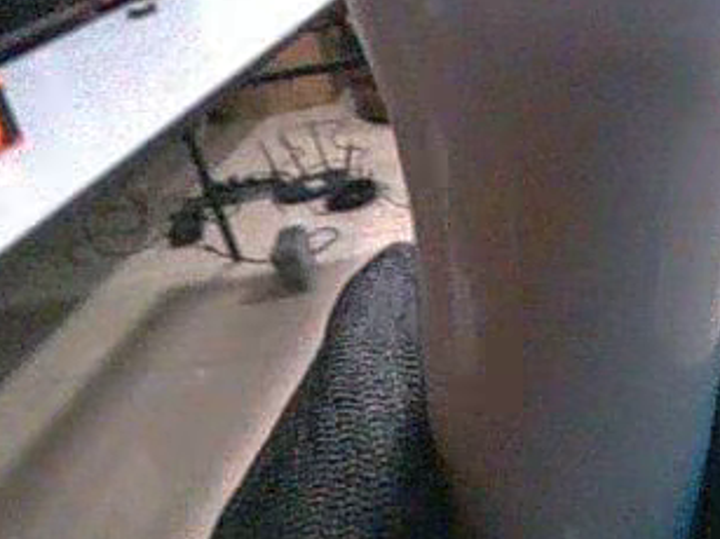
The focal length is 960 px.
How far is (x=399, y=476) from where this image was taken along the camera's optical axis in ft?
0.211

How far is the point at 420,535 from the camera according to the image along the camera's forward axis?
0.205 ft

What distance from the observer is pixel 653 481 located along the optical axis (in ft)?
0.198

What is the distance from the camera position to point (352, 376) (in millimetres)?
71

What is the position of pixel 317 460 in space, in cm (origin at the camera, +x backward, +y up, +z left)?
(-6.6, -1.3, 0.3)

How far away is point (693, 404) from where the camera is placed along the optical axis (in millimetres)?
59

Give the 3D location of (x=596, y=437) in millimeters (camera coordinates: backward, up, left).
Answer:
(-58, -10, -15)

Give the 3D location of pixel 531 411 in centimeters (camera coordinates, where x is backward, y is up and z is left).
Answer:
(-5.8, -0.9, -1.1)

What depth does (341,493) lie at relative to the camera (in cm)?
6.4

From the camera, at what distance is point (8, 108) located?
1.124m

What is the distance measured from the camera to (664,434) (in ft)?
0.194

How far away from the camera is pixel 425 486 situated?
6.4cm
